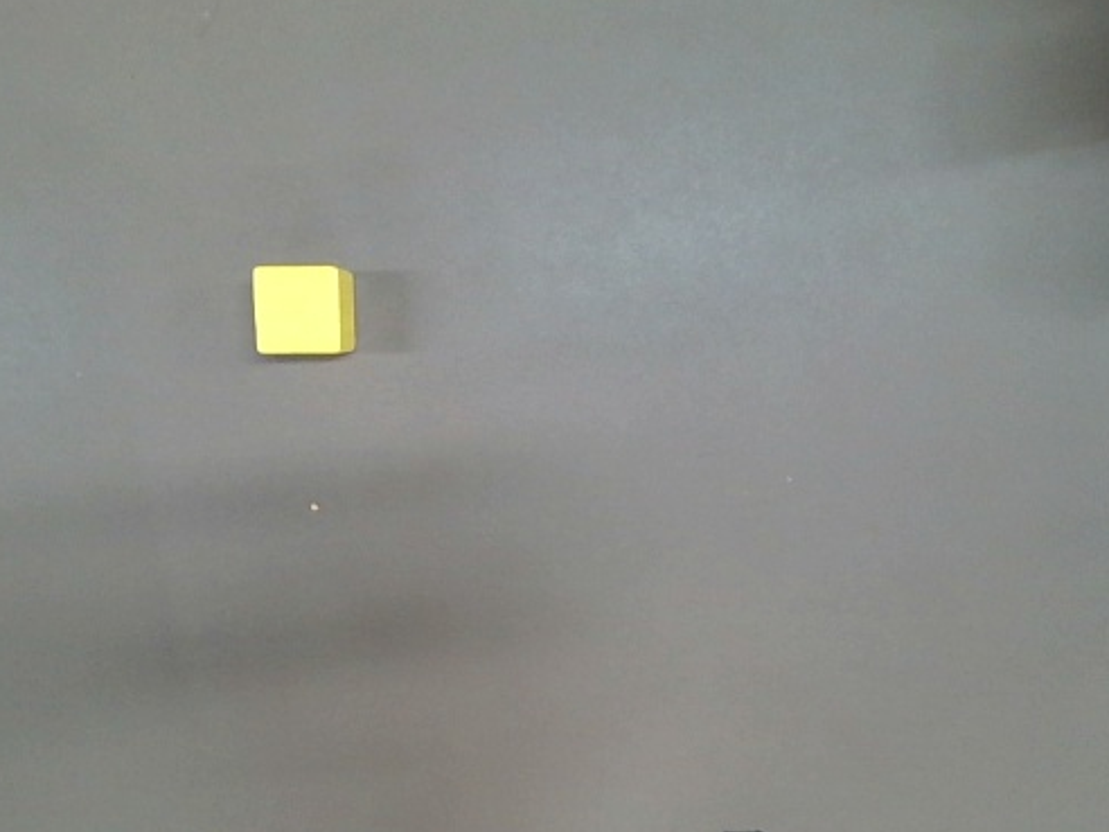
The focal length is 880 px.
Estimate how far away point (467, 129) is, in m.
0.526
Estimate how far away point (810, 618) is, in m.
0.592
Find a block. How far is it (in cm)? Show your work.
Position in the image: (305, 316)
Opposite edges: (255, 311), (355, 311)
Apparent span = 355 - 255 = 100 px
Physical span ~ 5.6 cm
Depth = focal length * physical span / apparent span = 880 * 5.6 / 100 = 49.3 cm
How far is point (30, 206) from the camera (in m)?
0.538
